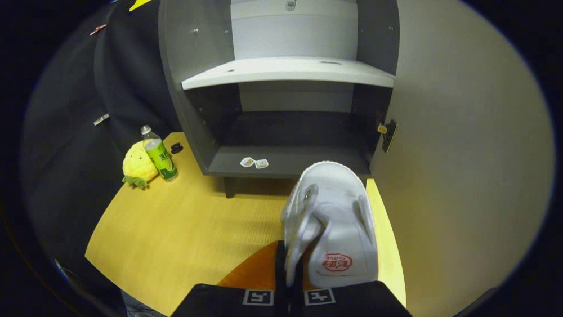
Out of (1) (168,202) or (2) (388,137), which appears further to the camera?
(1) (168,202)

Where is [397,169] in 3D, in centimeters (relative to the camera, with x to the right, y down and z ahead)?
(16.9, 1.7, 23.3)

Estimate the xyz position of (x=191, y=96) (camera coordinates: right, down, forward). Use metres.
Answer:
(-0.158, -0.125, 0.281)

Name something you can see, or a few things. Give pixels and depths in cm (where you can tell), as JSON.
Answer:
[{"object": "green-labelled bottle", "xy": [159, 153], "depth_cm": 44.3}, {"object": "yellow wooden table", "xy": [178, 236], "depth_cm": 35.5}, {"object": "cabinet door", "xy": [465, 152]}, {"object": "shoe cabinet", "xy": [286, 67], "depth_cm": 24.4}, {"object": "hinge", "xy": [389, 135], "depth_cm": 25.2}, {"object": "yellow plush toy", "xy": [138, 165], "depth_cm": 45.5}]

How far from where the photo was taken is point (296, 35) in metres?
0.390

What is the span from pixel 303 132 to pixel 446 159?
0.358 metres

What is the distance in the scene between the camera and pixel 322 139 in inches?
17.07

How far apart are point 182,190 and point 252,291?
19.70 inches

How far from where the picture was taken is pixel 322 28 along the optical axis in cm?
36.5

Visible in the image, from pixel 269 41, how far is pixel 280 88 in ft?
0.574

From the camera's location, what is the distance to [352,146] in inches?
15.84

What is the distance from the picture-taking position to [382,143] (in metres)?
0.279

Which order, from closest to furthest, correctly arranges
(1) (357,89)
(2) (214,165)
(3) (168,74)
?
(3) (168,74)
(2) (214,165)
(1) (357,89)

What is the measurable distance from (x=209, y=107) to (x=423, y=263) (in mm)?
472

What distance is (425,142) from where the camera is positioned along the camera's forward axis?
0.165m

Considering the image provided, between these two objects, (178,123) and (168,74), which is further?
(178,123)

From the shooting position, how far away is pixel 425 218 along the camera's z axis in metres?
0.155

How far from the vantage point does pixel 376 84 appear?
8.64 inches
